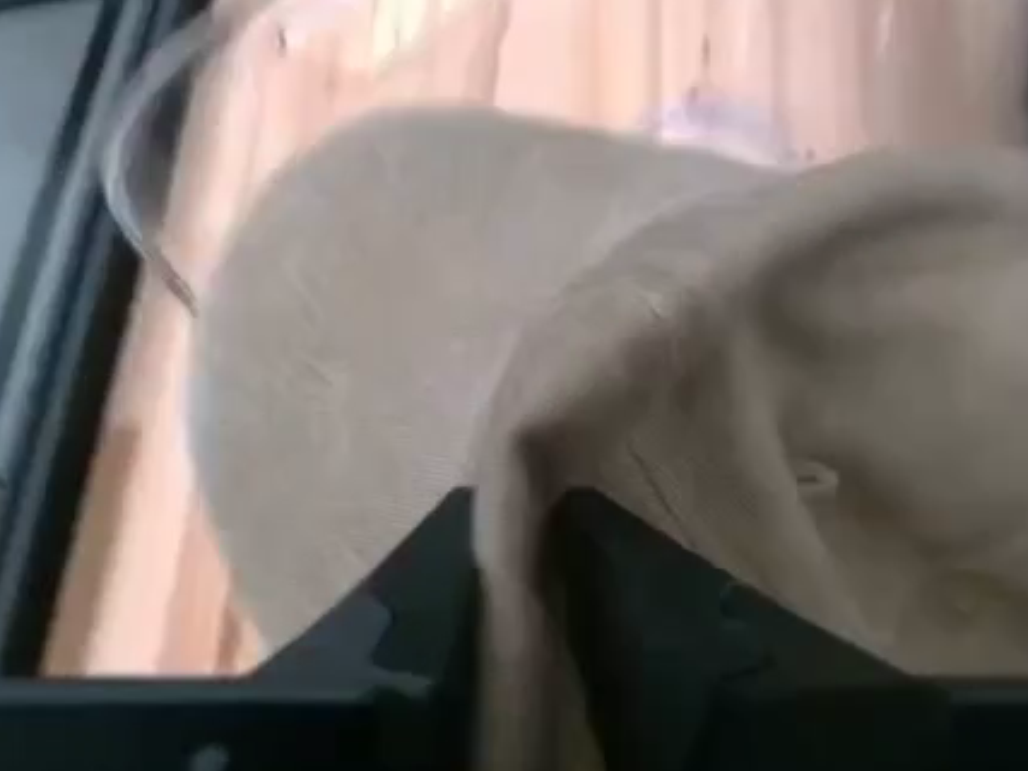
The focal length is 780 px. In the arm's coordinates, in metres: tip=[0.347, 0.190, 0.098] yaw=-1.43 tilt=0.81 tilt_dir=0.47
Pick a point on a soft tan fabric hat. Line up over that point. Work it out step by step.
Soft tan fabric hat: pixel (865, 360)
Going straight down, the gripper lands at: (528, 528)
Offset right in the picture ≈ 0.050 m
Offset up in the picture ≈ 0.027 m
Picture right, in the arm's axes = (cos(yaw), sin(yaw)) = (cos(-1.43), sin(-1.43)) = (0.140, -0.990)
Picture up, in the arm's axes = (-sin(yaw), cos(yaw)) = (0.990, 0.140)
Move = offset right × picture right + offset up × picture up = 0.050 × (0.140, -0.990) + 0.027 × (0.990, 0.140) = (0.034, -0.046) m
Target = tip + move = (0.347, 0.190) + (0.034, -0.046) = (0.381, 0.144) m
Distance to move = √(0.034² + (-0.046)²) = 0.057 m
Lined up before the move (within 0.02 m)? 0.057 ≥ 0.02, so no
